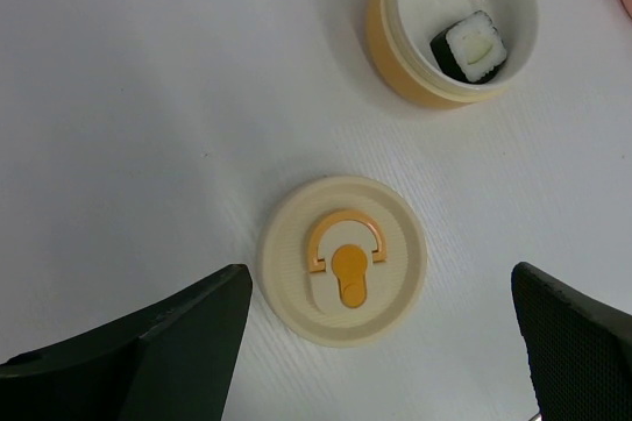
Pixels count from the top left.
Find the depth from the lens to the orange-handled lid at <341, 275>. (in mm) 300 mm.
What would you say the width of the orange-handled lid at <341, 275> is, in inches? 4.5 in.
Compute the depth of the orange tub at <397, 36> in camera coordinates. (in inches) 11.1 in.
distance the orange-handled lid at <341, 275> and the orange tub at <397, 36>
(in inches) 6.1 in.
